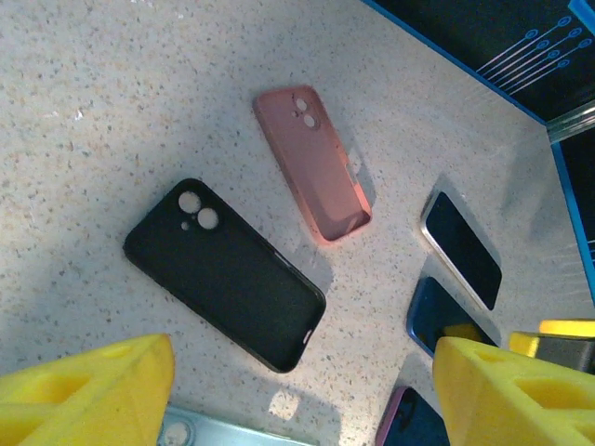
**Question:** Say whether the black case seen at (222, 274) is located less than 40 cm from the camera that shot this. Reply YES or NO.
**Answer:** YES

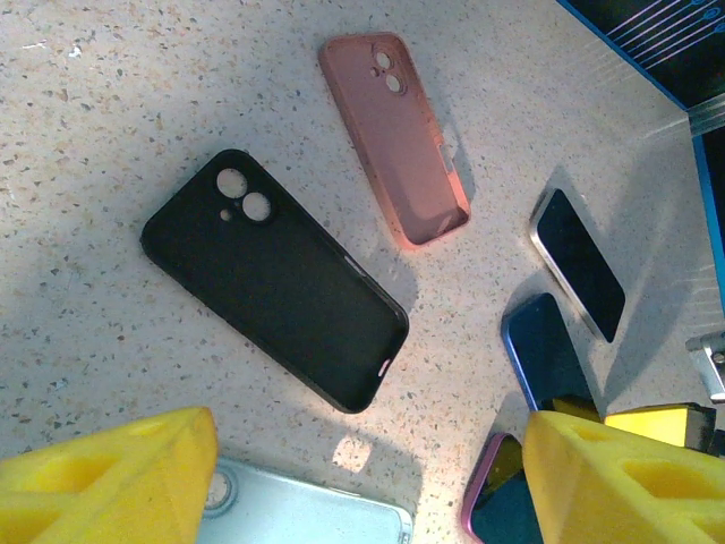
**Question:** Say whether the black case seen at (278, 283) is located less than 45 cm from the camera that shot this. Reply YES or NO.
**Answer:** YES

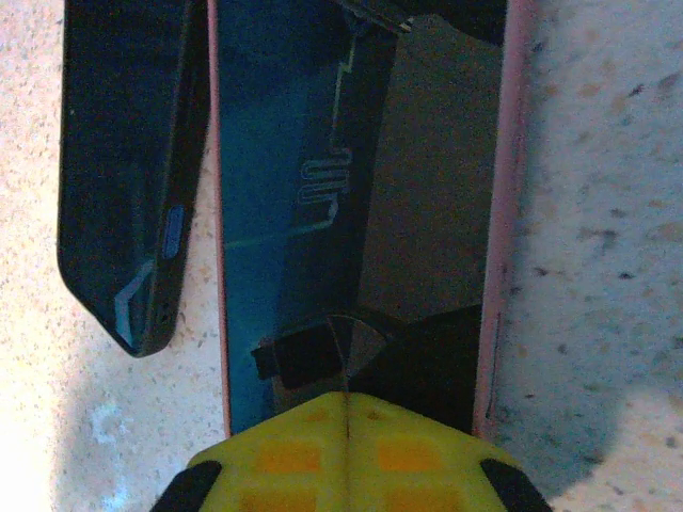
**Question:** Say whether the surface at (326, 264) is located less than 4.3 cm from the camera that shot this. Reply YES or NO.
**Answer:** NO

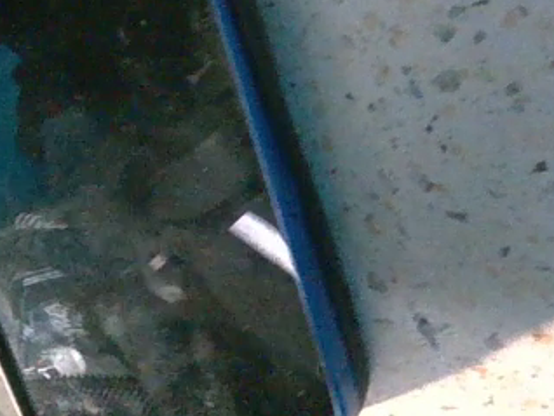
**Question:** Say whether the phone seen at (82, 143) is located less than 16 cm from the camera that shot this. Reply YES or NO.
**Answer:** YES

